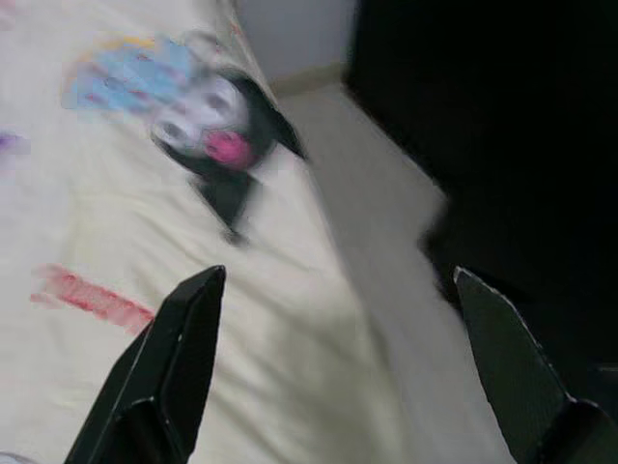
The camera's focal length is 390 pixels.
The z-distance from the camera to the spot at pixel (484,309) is 4 inches.
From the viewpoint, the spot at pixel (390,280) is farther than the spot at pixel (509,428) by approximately 32 inches.
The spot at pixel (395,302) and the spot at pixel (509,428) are 32 inches apart.
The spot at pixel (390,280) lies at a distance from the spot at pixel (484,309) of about 32 inches.
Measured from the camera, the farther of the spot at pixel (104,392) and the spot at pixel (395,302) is the spot at pixel (395,302).
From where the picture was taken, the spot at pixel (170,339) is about 3 inches away.
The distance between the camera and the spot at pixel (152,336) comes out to 3 inches.
